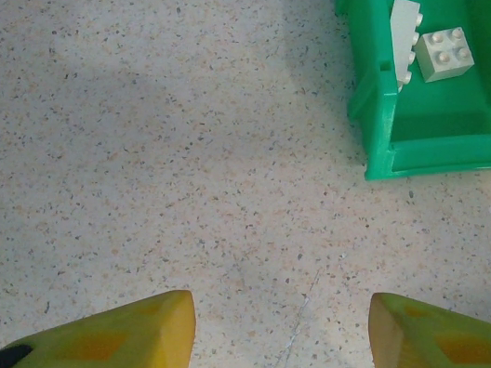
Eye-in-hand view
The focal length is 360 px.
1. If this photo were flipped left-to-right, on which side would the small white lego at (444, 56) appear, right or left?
left
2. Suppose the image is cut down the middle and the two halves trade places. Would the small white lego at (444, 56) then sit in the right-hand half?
no
